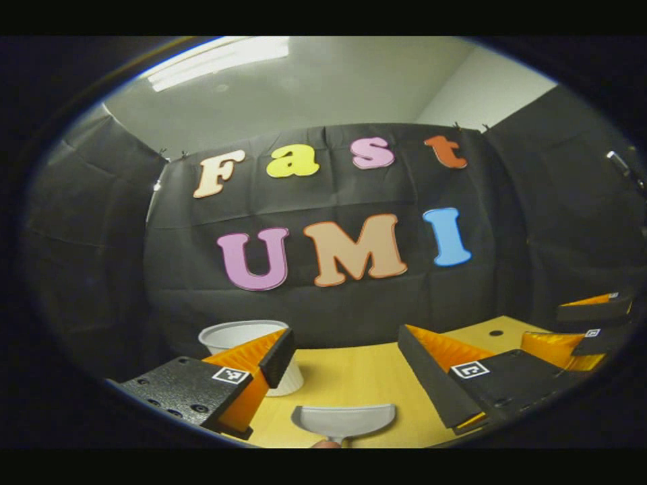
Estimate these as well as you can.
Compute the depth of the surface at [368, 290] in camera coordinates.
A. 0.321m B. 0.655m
B
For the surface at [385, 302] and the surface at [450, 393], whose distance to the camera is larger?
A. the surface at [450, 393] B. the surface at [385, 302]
B
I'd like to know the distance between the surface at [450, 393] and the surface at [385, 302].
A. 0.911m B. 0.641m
B
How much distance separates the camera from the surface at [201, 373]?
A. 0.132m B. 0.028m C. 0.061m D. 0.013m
C
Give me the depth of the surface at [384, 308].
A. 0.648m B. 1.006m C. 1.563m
A
